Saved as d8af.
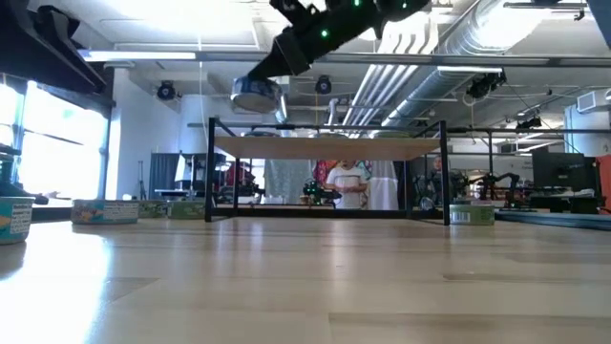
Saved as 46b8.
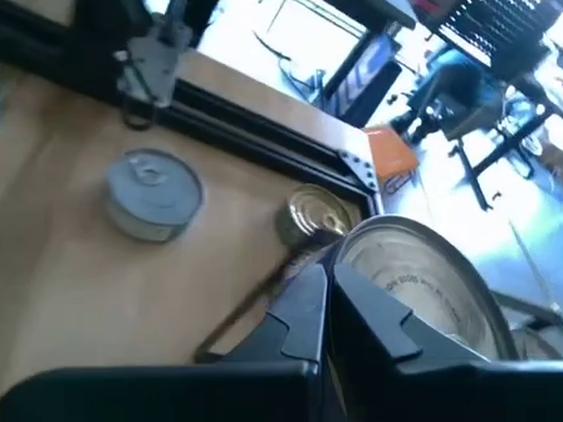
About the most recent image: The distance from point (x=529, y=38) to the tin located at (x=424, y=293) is 2.381 m.
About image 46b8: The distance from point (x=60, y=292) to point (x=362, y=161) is 0.424 m.
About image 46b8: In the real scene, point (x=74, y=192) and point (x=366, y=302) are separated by 0.340 m, point to point.
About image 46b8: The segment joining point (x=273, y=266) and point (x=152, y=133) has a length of 0.194 m.
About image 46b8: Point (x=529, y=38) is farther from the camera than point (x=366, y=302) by 1.911 m.
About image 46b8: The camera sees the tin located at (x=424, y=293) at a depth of 0.136 m.
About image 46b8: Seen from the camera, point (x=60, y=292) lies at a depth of 0.302 m.
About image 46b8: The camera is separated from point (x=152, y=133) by 0.446 m.
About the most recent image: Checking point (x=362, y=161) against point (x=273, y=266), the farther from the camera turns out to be point (x=362, y=161).
